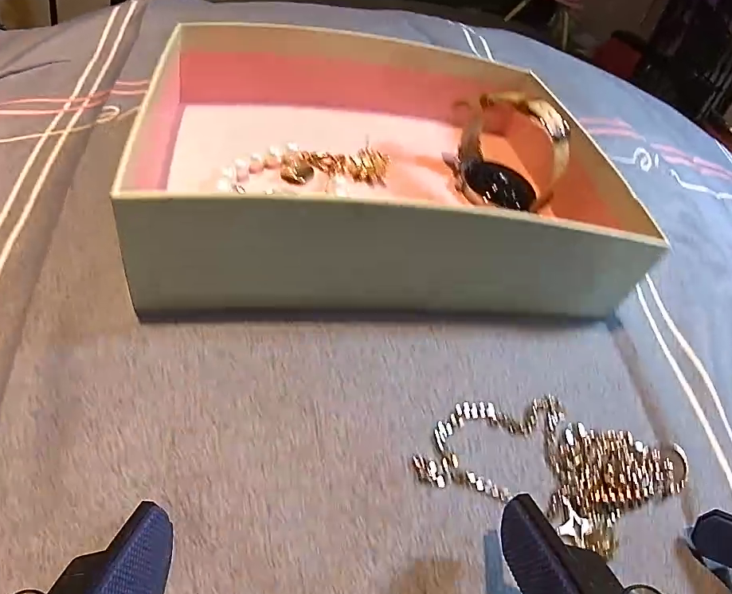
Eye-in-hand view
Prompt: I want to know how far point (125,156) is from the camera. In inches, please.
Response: 5.0 inches

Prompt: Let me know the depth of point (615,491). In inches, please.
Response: 5.6 inches

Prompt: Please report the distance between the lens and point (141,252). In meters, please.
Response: 0.132 meters

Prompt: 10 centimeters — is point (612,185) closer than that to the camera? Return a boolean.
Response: False

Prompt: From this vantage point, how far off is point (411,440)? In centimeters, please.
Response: 14.0 centimeters

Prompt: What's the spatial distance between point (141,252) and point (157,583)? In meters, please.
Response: 0.090 meters

